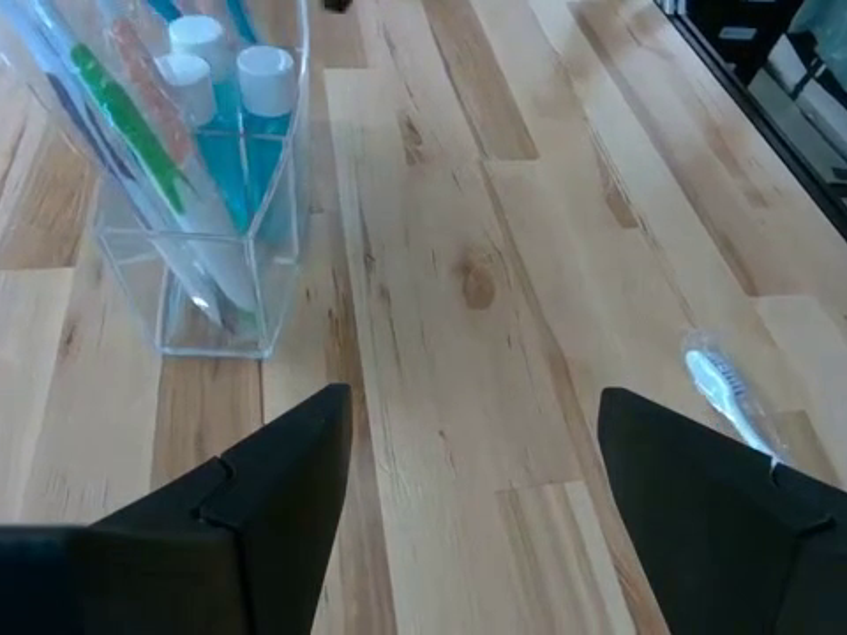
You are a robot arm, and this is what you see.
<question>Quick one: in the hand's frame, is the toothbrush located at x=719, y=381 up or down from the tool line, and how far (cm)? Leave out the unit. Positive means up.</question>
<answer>-6.6</answer>
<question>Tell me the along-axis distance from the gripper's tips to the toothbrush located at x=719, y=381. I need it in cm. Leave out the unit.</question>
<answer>15.4</answer>
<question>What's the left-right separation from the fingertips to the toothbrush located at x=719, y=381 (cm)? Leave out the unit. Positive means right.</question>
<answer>13.1</answer>
